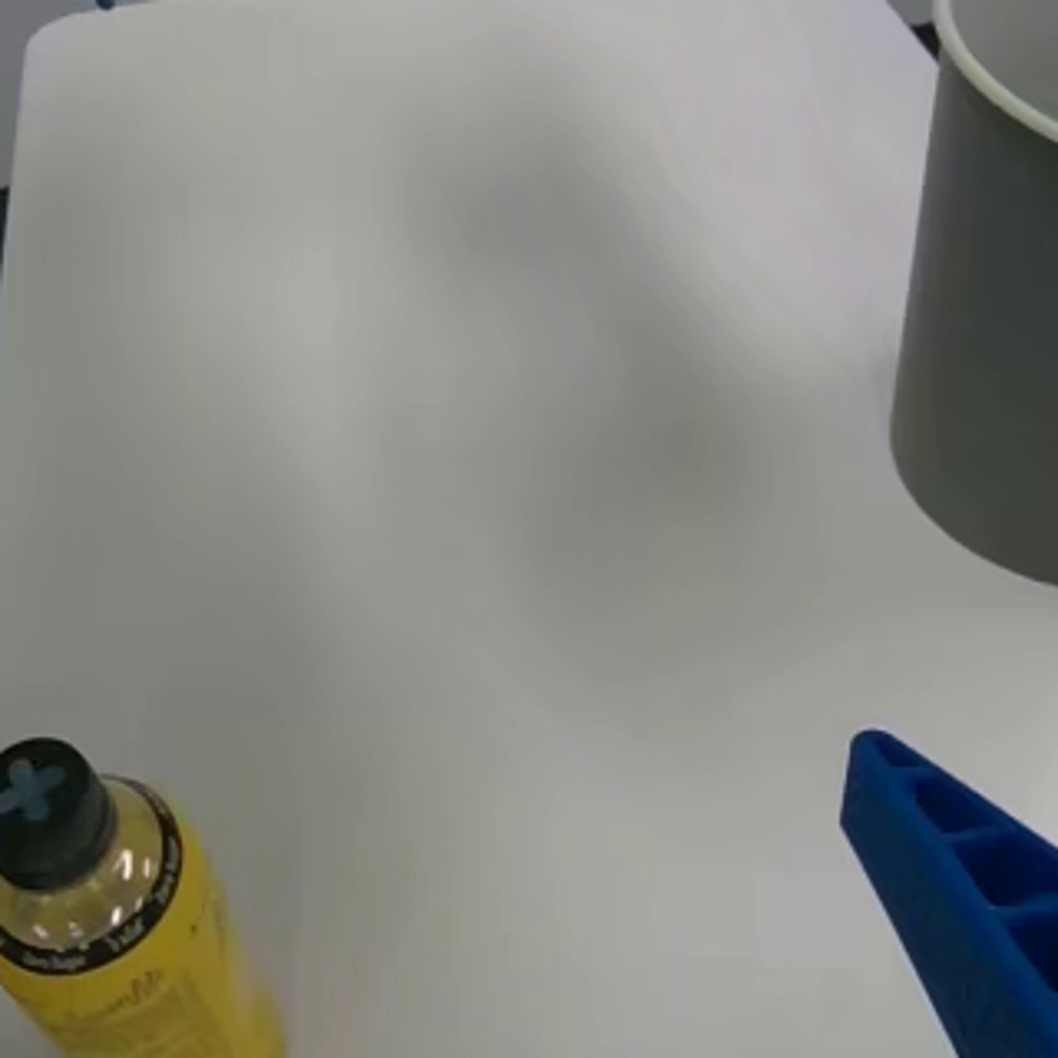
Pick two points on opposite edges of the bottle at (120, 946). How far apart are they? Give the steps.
Real span ≈ 5.7 cm
Endpoints: (33, 1020), (210, 871)
Span in the image = sqrt((210 - 33)^2 + (1020 - 871)^2) = 231 px
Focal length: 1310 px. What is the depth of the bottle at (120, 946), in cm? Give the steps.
Distance = focal length * real span / span in the image = 1310 * 5.7 / 231 = 32.3 cm
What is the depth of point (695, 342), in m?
0.681
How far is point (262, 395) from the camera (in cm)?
68.3
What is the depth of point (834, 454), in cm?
62.0
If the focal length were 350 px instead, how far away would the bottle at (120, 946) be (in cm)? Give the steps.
Distance = focal length * real span / span in the image = 350 * 5.7 / 231 = 8.6 cm
